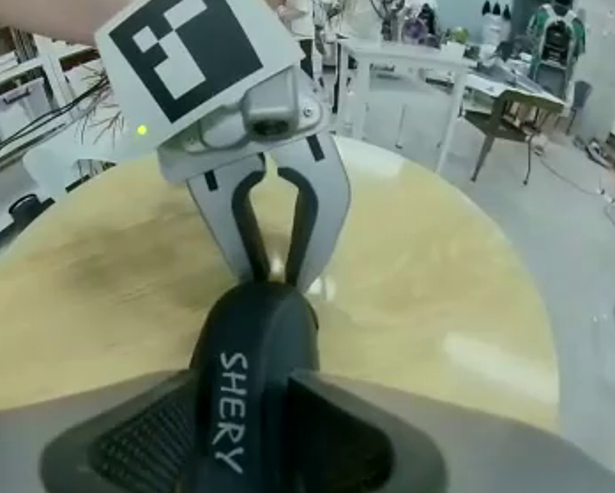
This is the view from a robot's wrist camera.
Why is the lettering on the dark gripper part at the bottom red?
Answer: It's actually white, not red
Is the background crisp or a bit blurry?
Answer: A bit blurry
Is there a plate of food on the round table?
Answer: No, there is no plate of food on the table.
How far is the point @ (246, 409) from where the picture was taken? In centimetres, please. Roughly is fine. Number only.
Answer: 11
